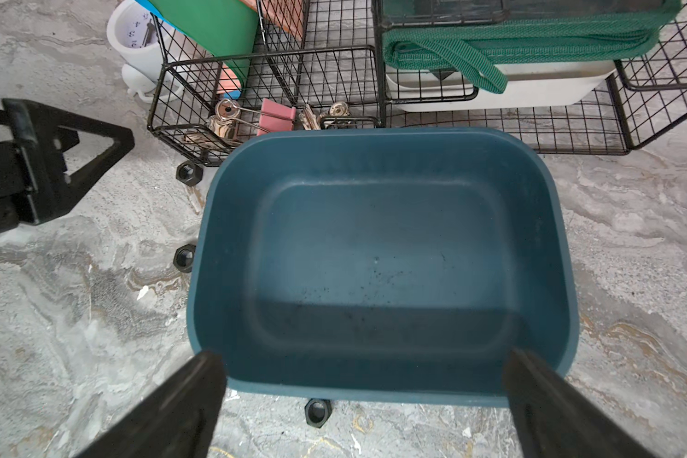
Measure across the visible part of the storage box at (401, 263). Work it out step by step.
True size: about 25.2 cm
Edges: (195, 255), (571, 271)
Size in pixels = sqrt((571 - 195)^2 + (271 - 255)^2) = 376 px
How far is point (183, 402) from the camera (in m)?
0.075
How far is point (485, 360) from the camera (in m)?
0.235
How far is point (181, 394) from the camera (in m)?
0.074
